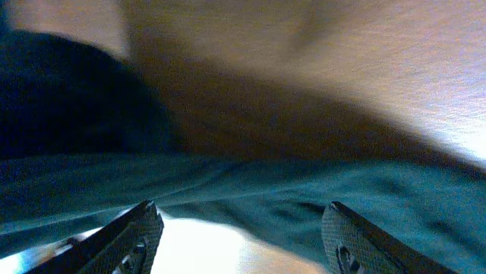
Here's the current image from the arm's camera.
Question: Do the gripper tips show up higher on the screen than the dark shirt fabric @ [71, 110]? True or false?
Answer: False

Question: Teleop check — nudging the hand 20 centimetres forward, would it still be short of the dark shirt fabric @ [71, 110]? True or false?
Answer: False

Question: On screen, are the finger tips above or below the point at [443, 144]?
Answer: Below

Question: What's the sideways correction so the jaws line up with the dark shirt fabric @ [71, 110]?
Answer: Left by 154 millimetres

